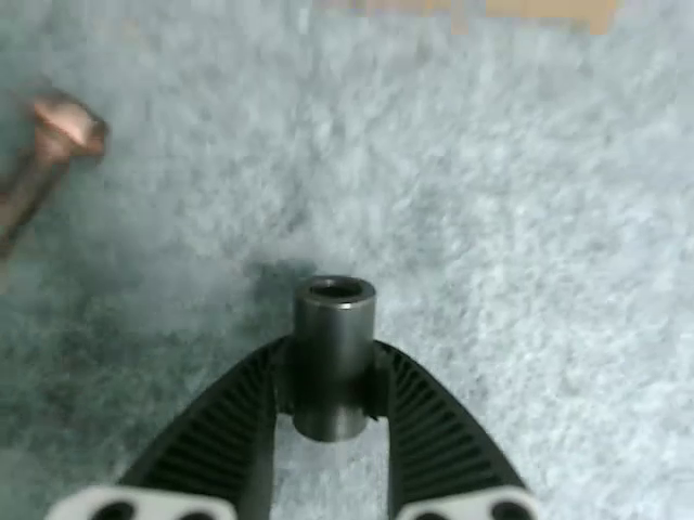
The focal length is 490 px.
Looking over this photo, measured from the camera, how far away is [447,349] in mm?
131

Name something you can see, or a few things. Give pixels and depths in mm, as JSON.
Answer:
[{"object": "copper bolt", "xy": [50, 151], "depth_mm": 118}, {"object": "black sleeve", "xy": [333, 326], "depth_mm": 104}]

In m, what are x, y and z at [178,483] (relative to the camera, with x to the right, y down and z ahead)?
(-0.029, 0.036, 0.078)

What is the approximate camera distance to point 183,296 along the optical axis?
0.128 meters

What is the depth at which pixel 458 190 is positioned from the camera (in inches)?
5.21

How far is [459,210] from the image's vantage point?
132 mm

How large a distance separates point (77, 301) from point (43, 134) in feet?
0.137

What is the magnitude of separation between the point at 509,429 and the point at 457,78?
0.096 meters

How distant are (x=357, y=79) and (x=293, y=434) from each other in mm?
96

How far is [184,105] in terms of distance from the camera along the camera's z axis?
0.129 m

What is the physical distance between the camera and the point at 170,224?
0.128 meters

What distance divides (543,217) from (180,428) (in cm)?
10.3

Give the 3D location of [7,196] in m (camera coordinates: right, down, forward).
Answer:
(-0.086, -0.015, 0.119)

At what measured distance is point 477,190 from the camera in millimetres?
133

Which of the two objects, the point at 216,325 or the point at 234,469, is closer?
the point at 234,469

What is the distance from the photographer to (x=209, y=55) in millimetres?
129

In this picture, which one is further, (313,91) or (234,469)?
(313,91)
